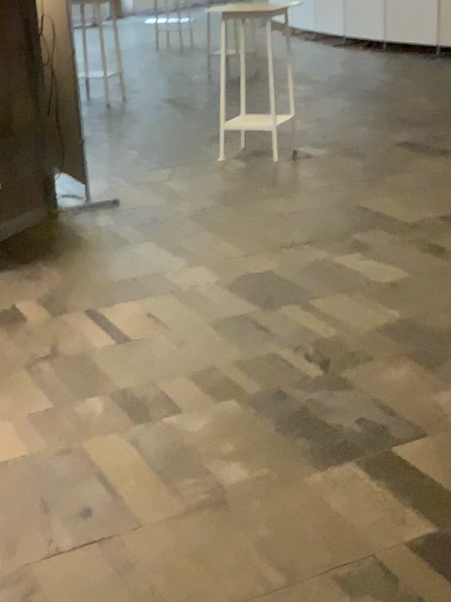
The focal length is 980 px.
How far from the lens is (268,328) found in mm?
4354

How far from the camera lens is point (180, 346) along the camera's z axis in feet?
13.8

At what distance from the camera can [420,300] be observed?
456 cm

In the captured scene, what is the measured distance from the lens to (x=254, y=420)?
11.7 ft

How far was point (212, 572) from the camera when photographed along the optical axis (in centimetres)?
274

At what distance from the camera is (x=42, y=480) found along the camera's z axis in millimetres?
3232

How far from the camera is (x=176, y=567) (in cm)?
277

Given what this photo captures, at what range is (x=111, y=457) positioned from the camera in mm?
3361
